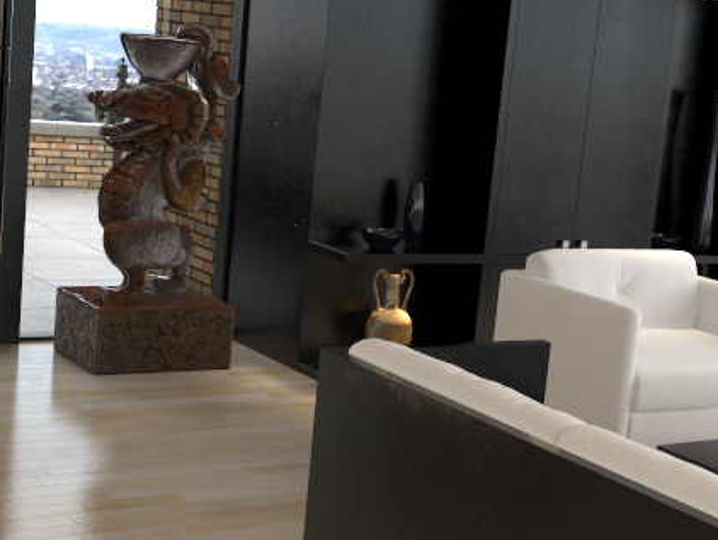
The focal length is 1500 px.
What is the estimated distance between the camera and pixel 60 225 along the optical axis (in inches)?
293

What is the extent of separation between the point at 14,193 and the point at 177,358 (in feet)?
3.55

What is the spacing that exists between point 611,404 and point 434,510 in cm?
188

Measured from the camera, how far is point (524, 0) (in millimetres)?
7126

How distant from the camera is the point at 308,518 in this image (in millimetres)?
4372

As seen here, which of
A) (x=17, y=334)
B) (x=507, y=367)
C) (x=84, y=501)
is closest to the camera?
(x=507, y=367)

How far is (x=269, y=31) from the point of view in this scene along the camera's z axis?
24.5ft

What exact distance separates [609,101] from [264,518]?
335 cm

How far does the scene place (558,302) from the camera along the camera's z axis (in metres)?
5.80

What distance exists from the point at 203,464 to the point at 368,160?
2122 millimetres

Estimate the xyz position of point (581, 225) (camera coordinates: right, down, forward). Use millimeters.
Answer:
(1126, -224, 7561)

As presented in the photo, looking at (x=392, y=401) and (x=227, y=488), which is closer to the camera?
(x=392, y=401)

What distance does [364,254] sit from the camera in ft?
22.7

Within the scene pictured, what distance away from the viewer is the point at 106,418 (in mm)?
6166

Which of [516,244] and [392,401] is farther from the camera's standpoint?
[516,244]

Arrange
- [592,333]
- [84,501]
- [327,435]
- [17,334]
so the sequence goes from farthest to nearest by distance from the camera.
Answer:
[17,334], [592,333], [84,501], [327,435]

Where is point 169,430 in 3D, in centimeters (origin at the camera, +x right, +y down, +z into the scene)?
(-75, 64, 607)

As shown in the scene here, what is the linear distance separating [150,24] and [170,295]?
4.39 feet

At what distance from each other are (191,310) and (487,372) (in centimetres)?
272

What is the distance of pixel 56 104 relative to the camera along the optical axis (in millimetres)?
7332

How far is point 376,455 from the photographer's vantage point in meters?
4.05

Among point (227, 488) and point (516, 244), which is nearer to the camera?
point (227, 488)

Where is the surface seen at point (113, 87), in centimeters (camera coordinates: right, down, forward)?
(-118, -87, 746)
